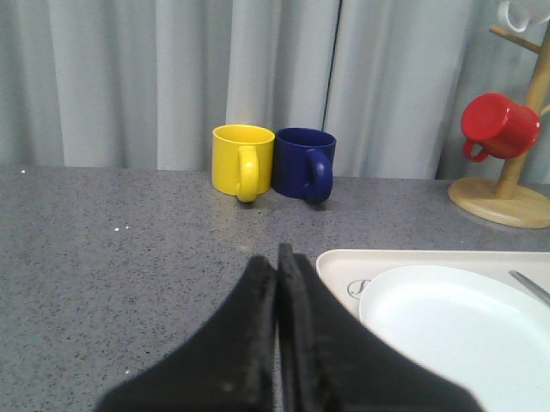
Q: please estimate depth for point 185,360
(in cm)
A: Around 6.7cm.
Q: How far back from the lens is point 368,368, in cm?
A: Around 6.4cm.
Q: Give the depth of point 333,130 relative to the camera. (in cm)
A: Around 65.1cm.
Q: What's the straight distance from point 265,114 over to point 247,91, in cm?
A: Around 4.9cm.
Q: How far does point 265,114 lie from the point of view of this shot, in cm?
A: Around 65.8cm.
Q: I'd like to know the distance between point 17,160 and point 185,360. (in cm)
A: Around 72.3cm.
Q: Depth reading at point 247,91, in cm?
A: Around 63.0cm.
Q: I'd like the distance from the camera to point 17,160. (in cm)
A: Around 67.0cm.
